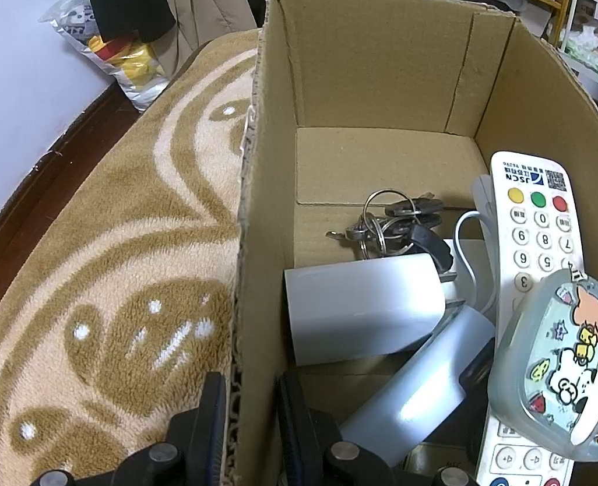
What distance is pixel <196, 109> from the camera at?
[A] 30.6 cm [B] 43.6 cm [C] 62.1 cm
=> [A] 30.6 cm
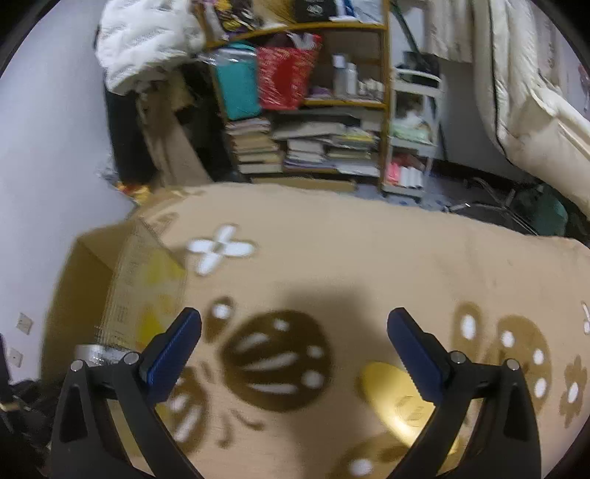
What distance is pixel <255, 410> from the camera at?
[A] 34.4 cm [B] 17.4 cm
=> [B] 17.4 cm
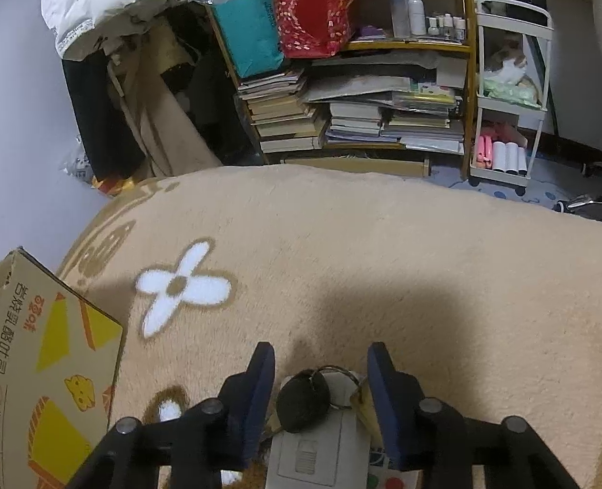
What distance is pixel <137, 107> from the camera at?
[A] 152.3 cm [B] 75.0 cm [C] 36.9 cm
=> [B] 75.0 cm
